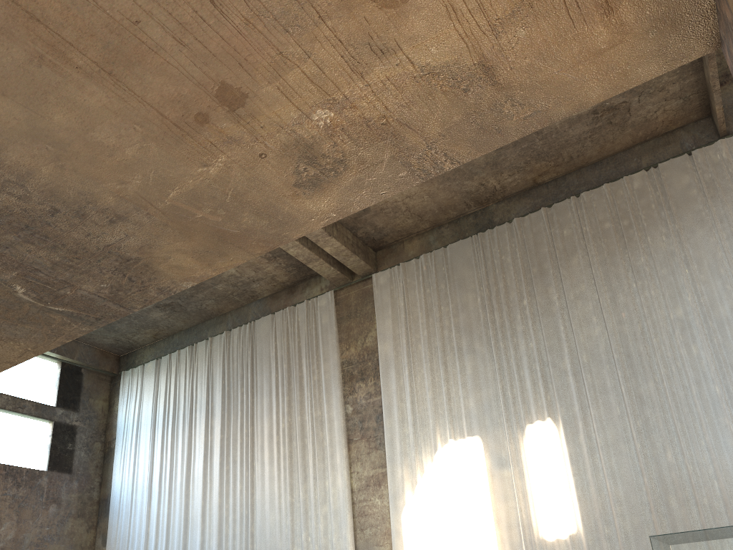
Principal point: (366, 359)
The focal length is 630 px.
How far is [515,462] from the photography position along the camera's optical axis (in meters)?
11.3

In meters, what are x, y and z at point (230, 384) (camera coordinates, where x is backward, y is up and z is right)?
(-15.92, -0.63, -3.45)

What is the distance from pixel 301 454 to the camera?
45.7ft

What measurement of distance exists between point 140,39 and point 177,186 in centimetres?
107

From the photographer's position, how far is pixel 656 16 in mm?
3032

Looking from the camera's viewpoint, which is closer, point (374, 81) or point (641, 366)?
point (374, 81)

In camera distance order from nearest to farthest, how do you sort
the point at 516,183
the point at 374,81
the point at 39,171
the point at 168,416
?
the point at 374,81 → the point at 39,171 → the point at 516,183 → the point at 168,416

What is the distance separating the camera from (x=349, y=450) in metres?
13.5

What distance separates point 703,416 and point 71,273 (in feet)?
30.1

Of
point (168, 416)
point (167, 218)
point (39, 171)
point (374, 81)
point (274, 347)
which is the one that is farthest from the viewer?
point (168, 416)

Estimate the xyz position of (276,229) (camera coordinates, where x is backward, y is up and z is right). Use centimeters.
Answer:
(-441, 91, -63)

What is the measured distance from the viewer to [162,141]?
356 centimetres

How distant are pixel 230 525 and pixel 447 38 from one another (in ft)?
42.9

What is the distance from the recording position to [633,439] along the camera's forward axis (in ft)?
34.0

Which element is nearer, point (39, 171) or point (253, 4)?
point (253, 4)

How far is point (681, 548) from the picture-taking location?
5566cm

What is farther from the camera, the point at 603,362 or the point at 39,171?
the point at 603,362

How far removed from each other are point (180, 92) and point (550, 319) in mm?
9577

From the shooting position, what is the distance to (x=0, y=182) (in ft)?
12.4

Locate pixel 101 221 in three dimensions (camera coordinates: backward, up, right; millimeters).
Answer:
(-4191, 922, -1767)

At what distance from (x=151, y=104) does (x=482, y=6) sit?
1.74 metres

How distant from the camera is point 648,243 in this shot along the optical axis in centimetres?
1117

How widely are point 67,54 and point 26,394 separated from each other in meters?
42.8
